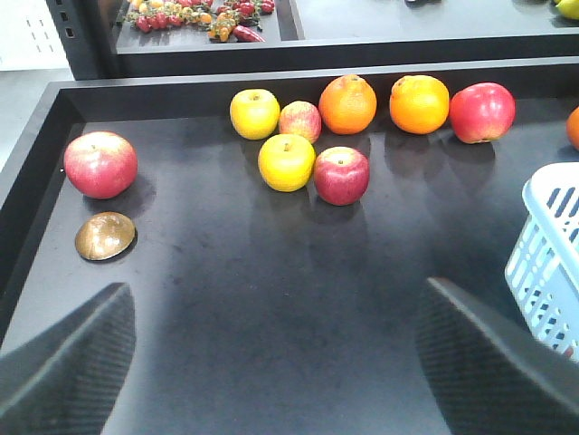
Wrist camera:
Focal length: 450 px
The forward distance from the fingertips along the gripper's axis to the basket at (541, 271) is 11 inches.
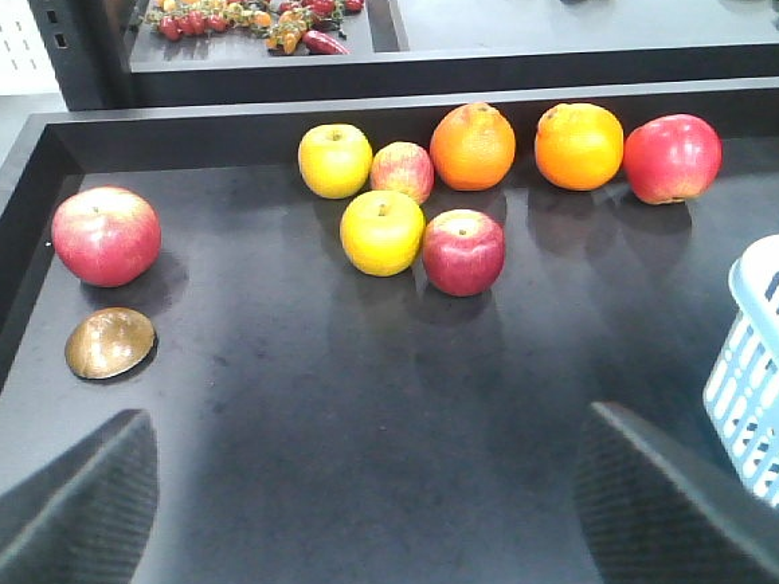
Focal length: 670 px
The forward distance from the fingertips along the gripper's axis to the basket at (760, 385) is 11 inches.
